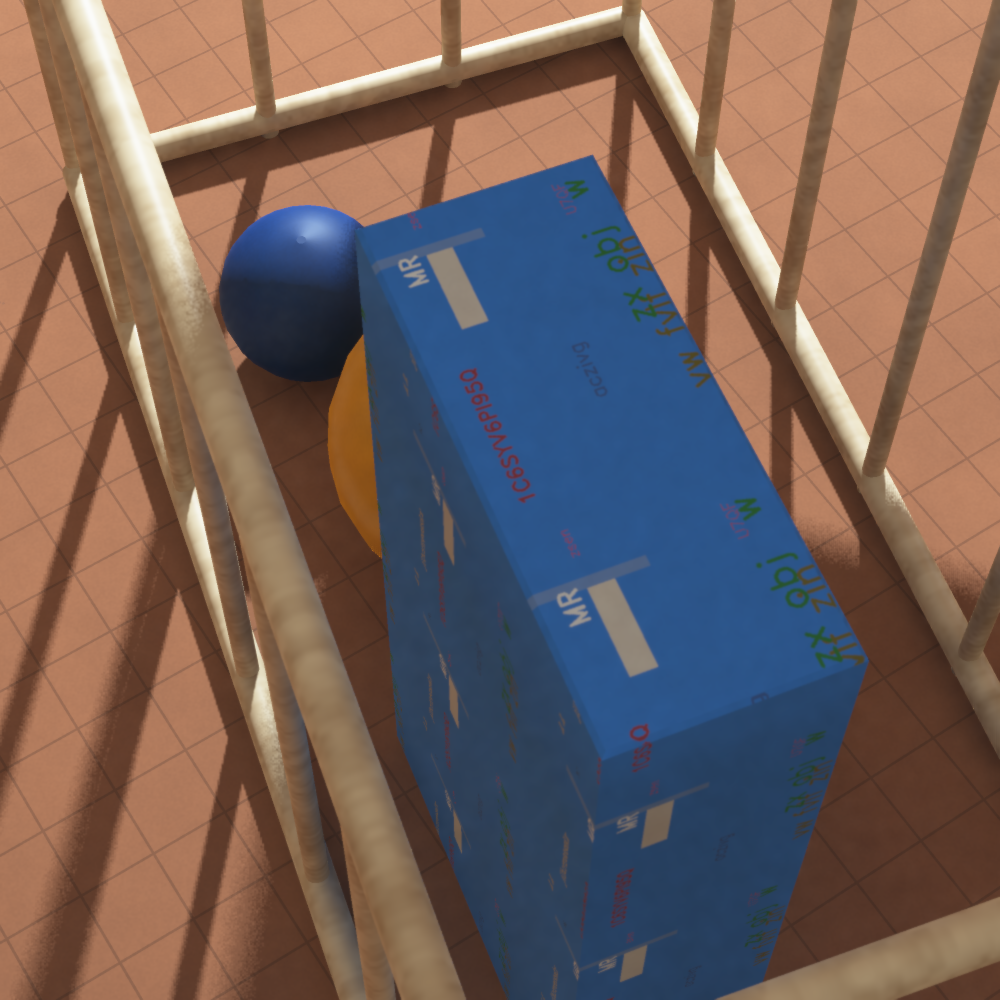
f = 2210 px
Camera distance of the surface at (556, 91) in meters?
0.558 metres

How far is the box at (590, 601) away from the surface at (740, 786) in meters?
0.038 metres

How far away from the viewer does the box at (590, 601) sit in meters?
0.286 metres

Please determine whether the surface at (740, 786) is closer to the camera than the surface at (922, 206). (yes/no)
yes

